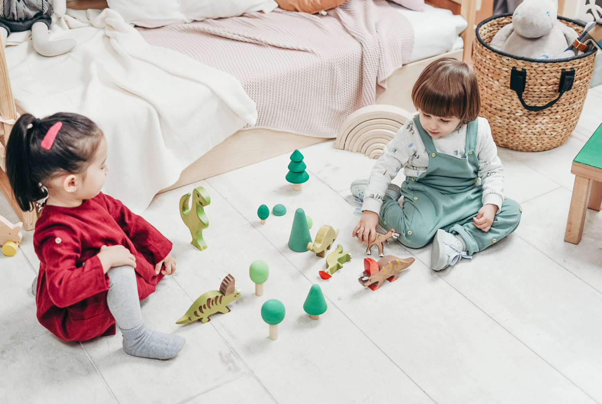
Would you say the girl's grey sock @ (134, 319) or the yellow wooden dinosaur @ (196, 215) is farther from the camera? yellow wooden dinosaur
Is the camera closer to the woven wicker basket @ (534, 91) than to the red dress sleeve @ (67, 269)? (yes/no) no
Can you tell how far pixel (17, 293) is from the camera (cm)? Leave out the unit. 228.0
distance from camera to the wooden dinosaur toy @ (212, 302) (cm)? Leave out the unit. 216.5
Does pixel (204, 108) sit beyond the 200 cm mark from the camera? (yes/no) yes
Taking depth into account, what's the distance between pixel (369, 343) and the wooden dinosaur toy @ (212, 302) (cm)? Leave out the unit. 41.7
